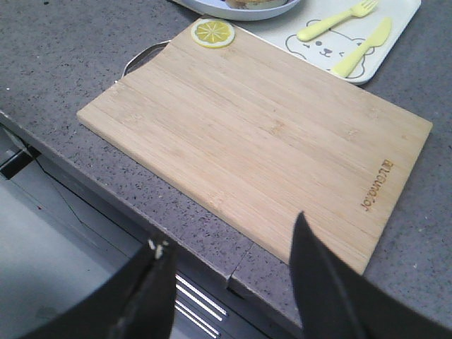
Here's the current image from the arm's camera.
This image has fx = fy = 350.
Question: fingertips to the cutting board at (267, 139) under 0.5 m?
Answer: Yes

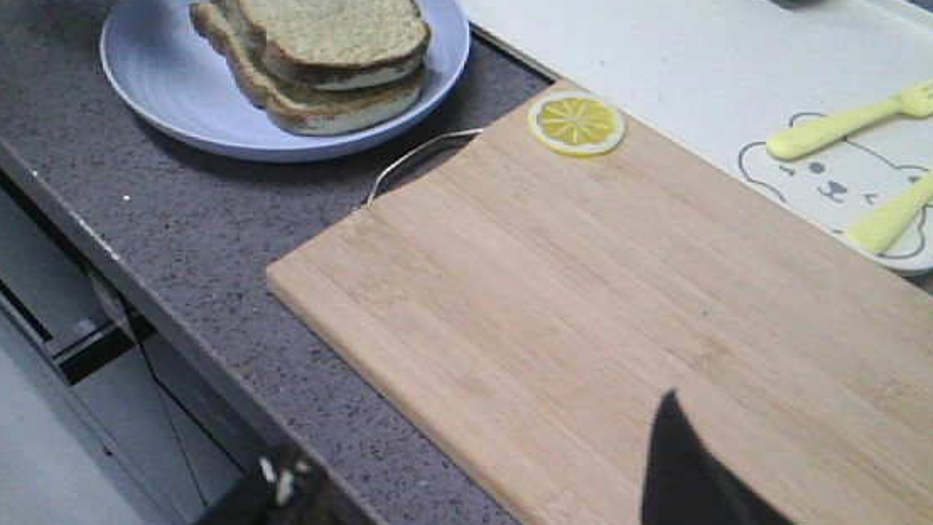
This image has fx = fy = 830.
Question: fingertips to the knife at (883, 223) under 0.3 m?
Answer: No

